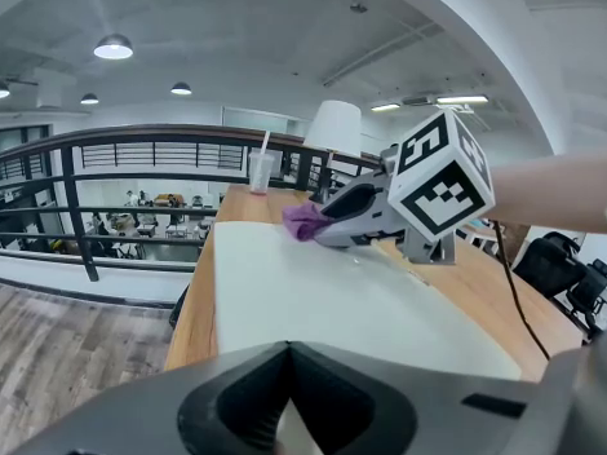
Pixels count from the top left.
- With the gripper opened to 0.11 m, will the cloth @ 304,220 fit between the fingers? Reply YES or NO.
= YES
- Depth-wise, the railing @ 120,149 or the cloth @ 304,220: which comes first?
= cloth
